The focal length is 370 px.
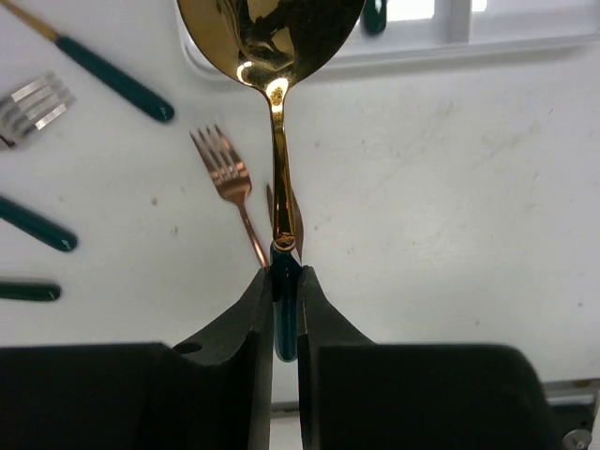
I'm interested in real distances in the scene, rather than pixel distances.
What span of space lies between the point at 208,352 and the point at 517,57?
272 mm

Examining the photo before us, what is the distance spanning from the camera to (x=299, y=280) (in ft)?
0.416

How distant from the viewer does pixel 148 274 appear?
29.6cm

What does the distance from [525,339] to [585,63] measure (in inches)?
8.90

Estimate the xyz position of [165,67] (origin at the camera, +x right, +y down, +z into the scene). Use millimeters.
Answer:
(-89, -104, 240)

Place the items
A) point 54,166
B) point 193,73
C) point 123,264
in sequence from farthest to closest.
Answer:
point 123,264, point 54,166, point 193,73

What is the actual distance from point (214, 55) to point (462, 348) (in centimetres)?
11.8

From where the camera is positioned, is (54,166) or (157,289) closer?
(54,166)

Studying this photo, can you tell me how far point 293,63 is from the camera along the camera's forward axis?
0.124m

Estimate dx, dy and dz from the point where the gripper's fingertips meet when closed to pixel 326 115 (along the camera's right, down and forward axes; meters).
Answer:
(0.022, -0.096, 0.105)

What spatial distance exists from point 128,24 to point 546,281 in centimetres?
36.6

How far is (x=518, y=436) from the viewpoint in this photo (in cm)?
2.9

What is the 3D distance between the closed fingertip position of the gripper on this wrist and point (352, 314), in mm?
180

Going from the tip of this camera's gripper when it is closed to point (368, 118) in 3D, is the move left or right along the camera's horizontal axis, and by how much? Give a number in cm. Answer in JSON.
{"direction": "right", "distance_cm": 5.1}

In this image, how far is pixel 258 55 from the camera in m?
0.122

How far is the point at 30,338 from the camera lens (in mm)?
317

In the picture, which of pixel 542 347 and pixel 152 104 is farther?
pixel 542 347

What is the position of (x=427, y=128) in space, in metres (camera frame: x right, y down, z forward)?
(0.088, -0.069, 0.259)

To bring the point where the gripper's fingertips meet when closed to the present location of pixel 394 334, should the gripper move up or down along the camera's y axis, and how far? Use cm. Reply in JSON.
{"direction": "down", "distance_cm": 7.4}

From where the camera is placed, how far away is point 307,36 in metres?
0.118

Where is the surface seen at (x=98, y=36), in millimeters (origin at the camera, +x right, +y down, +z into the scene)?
(-129, -122, 232)

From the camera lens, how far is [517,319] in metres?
0.320

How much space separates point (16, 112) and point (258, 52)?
20.9 cm

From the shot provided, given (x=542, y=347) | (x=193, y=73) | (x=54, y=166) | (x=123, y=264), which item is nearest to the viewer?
(x=193, y=73)

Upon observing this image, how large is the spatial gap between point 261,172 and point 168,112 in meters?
0.074

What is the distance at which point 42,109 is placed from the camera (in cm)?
24.4

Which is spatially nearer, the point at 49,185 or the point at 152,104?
the point at 152,104
